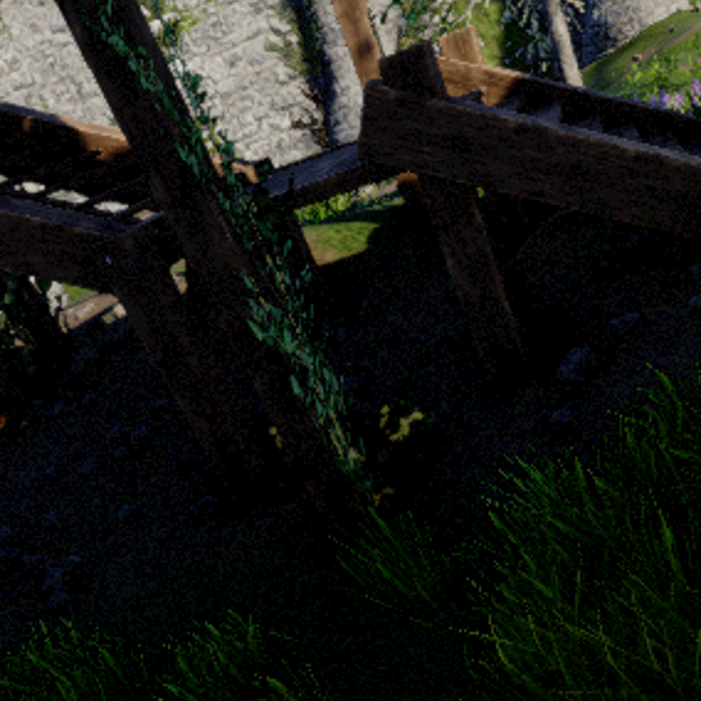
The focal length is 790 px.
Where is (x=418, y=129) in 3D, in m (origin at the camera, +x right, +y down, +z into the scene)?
(0.58, -1.53, 6.24)

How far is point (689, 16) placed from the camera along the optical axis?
23.2m

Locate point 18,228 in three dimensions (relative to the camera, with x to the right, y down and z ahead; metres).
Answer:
(-2.59, -0.86, 7.38)

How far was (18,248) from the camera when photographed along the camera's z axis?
7.45m

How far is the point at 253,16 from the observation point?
32.9 meters

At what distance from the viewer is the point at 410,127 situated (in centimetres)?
624

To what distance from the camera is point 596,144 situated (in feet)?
19.4

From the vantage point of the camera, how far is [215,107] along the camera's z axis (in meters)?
34.5

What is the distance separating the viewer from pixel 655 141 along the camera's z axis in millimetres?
8196

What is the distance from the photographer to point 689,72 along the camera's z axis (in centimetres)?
1507

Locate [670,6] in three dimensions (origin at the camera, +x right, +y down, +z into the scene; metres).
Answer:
(10.23, -10.39, 25.88)

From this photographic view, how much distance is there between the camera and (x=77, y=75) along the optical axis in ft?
116

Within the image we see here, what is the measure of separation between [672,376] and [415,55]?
293 cm
